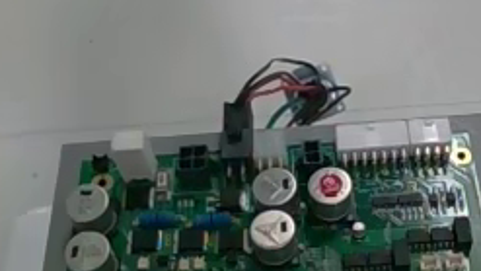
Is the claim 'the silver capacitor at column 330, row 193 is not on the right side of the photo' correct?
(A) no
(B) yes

(A)

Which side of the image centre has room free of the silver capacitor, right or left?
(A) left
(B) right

(A)

